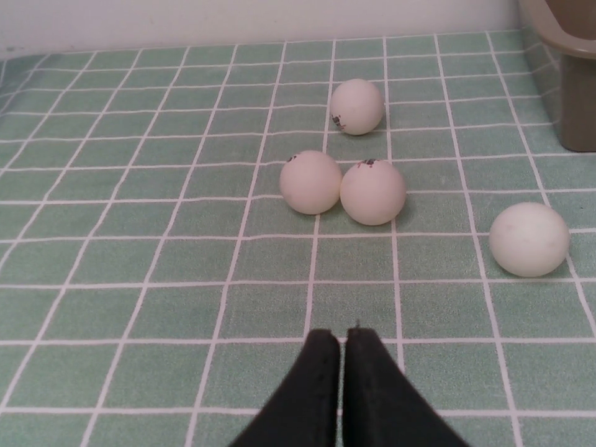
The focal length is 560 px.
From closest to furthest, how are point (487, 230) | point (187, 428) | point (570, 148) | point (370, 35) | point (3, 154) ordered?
point (187, 428) < point (487, 230) < point (570, 148) < point (3, 154) < point (370, 35)

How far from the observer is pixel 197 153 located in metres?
0.400

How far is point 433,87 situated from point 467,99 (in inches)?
1.20

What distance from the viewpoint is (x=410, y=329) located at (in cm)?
27.4

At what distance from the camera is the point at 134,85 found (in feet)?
1.561

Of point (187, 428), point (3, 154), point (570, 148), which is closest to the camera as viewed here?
point (187, 428)

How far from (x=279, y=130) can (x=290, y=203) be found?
0.309 ft

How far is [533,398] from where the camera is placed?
240 mm

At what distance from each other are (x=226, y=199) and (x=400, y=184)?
11.2cm

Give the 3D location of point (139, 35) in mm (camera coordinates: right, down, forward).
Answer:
(-145, -172, 528)

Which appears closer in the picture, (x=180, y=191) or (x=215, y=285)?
(x=215, y=285)

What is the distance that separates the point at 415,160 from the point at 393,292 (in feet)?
0.376

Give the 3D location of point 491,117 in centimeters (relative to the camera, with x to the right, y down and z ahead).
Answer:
(13.8, -7.6, 39.5)

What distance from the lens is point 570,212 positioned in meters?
0.319

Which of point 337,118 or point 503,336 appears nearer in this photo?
point 503,336

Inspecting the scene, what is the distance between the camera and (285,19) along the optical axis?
1.660 feet

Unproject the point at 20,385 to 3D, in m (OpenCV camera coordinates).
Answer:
(-0.132, 0.077, 0.275)

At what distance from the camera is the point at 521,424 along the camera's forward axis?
23.2cm

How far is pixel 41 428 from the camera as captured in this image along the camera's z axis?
257 millimetres

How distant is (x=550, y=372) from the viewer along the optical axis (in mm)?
248

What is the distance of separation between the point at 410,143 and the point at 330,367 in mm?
308

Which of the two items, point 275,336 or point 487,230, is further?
point 487,230
